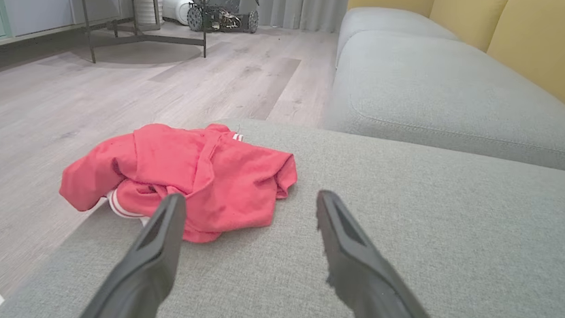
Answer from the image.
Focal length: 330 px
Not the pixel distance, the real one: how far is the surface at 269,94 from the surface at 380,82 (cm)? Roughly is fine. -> 99cm or so.
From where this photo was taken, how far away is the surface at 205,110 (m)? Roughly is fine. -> Around 1.47m.
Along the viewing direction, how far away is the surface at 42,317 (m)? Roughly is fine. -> Roughly 0.21m.
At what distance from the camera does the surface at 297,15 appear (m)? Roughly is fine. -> Close to 3.66m.
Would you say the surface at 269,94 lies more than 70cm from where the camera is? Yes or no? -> Yes
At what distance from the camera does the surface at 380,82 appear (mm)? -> The camera is 818mm from the surface at 380,82.
